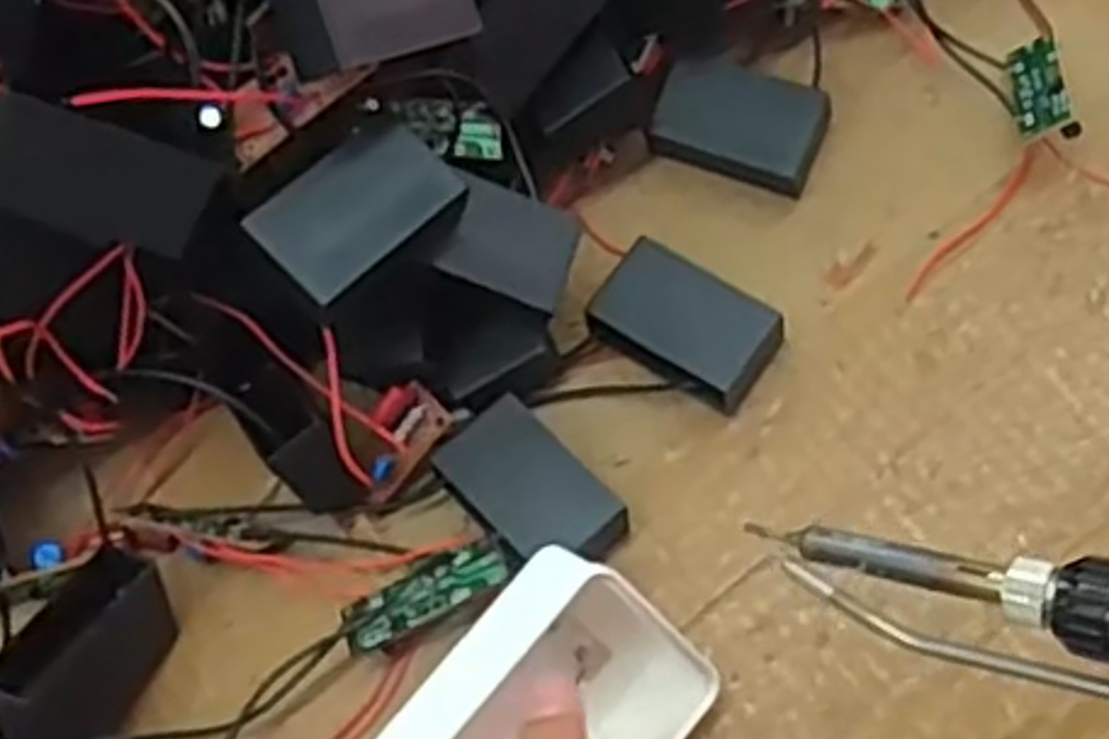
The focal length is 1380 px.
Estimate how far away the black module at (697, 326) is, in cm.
38.5
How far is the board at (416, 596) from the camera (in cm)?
36.0
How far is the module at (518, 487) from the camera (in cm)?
36.9
